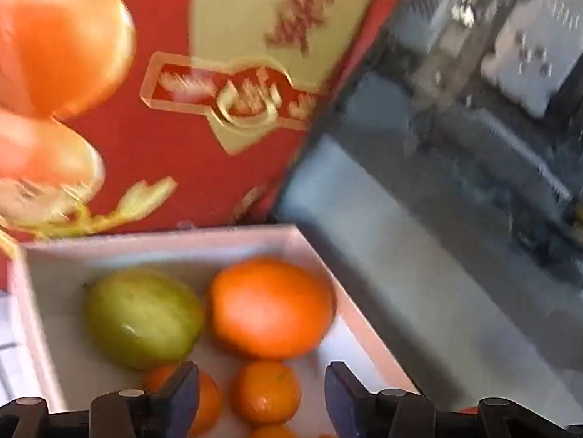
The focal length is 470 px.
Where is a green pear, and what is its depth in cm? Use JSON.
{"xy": [143, 317], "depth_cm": 24.3}
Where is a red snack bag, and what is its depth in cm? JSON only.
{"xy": [159, 3], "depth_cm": 17.9}
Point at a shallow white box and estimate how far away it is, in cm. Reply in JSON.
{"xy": [171, 239], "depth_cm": 27.1}
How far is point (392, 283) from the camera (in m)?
0.32
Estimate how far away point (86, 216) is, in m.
0.24
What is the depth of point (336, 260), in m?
0.35
